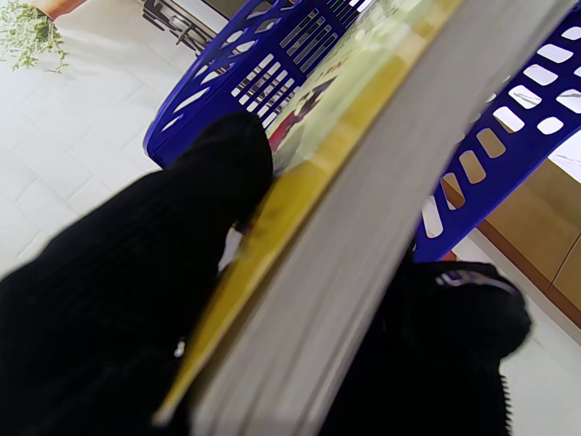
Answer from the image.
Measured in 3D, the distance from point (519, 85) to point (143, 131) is 490 mm.
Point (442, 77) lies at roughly 71 mm from the camera.
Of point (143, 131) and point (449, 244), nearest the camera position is point (449, 244).
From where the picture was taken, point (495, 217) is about 580 mm away.
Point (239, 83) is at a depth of 252 mm.
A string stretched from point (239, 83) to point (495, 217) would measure 532 mm.
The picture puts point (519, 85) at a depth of 256 mm.
